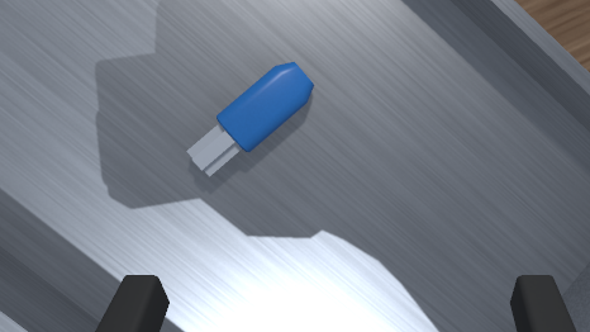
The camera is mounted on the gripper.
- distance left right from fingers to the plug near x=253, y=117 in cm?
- Left: 3.0cm
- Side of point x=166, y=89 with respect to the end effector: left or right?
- Left
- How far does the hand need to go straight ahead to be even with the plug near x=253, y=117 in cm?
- Roughly 5.3cm
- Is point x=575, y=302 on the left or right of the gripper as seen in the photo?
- Right
